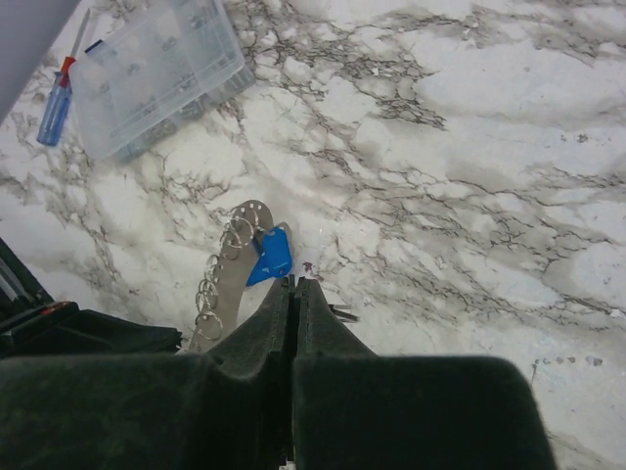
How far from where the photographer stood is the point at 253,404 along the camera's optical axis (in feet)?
0.154

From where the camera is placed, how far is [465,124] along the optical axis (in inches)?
12.87

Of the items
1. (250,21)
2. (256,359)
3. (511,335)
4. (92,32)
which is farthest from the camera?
(92,32)

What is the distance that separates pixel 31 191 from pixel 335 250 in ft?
1.389

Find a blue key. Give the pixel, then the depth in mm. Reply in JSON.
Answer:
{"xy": [271, 257], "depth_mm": 332}

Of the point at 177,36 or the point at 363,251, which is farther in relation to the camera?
the point at 177,36

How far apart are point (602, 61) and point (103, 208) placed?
20.08 inches

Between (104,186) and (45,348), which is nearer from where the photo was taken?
(45,348)

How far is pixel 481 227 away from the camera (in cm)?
30.6

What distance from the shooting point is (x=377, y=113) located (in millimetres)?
356

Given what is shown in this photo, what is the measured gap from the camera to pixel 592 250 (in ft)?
0.913

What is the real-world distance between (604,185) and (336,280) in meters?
0.219

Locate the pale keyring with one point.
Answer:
(227, 270)

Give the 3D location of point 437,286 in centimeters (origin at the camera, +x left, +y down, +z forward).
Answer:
(-9.8, 3.9, 30.9)

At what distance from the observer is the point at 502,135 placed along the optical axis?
315 millimetres

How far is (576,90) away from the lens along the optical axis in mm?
303

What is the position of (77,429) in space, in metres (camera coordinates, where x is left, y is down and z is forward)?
(0.019, 0.015, 0.029)

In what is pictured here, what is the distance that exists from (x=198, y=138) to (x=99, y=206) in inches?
5.84

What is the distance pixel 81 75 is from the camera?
0.449m

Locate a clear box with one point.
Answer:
[157,73]
